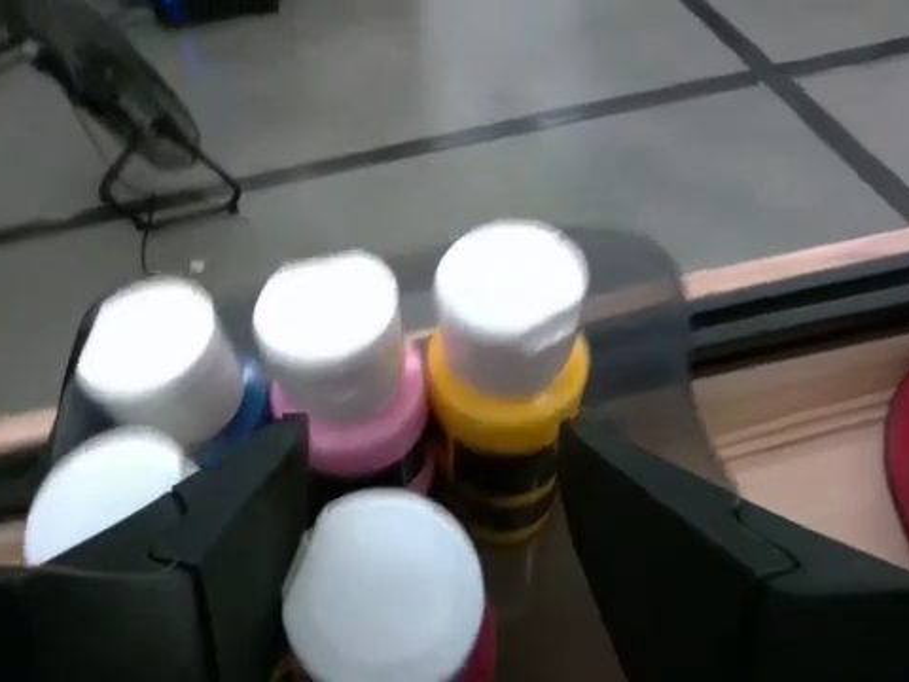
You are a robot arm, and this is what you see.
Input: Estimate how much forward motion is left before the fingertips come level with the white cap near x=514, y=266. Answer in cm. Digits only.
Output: 1.1
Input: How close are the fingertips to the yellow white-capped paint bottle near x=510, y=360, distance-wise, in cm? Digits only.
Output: 2.1
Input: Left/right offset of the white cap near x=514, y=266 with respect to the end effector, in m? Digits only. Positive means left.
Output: -0.014
